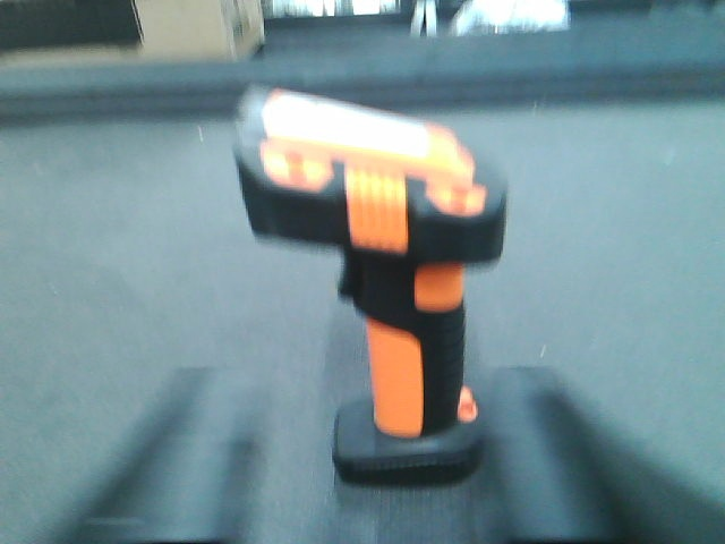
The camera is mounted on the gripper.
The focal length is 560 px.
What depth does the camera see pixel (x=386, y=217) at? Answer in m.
0.207
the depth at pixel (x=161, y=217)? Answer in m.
0.568
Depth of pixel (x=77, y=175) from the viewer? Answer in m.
0.667
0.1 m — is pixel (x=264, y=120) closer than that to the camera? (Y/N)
N
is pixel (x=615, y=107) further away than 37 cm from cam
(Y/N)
Y
